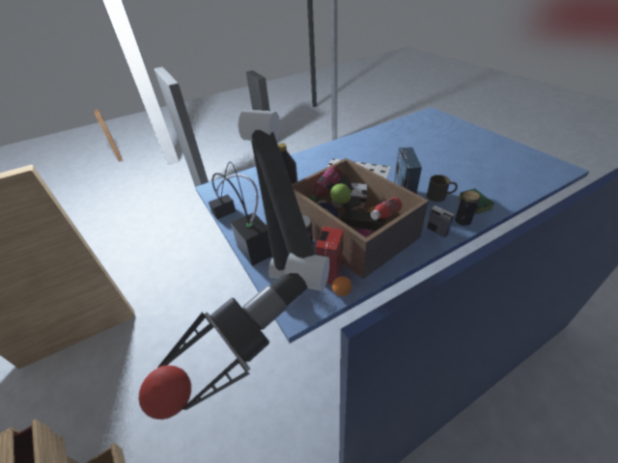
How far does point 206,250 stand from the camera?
2.51 meters

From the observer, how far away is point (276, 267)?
3.100ft

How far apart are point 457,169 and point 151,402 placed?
1514 mm

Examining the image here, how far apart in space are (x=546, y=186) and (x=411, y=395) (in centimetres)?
111.1

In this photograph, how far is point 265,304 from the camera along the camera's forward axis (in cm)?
55.0

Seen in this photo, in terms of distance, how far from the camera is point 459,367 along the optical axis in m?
0.97

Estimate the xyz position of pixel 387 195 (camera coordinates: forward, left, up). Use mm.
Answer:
(1243, -294, 135)

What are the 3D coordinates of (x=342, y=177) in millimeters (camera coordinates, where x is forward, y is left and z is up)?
(1277, -128, 206)

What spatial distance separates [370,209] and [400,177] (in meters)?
0.19

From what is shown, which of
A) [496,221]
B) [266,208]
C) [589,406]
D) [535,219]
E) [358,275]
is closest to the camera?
[535,219]

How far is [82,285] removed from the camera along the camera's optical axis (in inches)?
70.41

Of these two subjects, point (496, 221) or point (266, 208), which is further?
point (496, 221)

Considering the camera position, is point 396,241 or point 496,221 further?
point 496,221

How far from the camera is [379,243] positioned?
1.04 m

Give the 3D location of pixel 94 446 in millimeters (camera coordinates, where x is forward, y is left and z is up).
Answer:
(1564, 1011, -1011)

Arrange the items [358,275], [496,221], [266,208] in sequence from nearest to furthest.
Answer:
1. [266,208]
2. [358,275]
3. [496,221]

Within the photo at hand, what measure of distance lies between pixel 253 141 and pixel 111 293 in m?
1.70

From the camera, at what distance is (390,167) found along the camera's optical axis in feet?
5.25

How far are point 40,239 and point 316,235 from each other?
1321mm

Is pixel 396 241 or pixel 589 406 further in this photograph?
pixel 589 406

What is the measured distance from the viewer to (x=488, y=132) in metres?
1.80

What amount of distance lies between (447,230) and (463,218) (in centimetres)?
9.5

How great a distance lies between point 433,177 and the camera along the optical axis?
4.530 ft
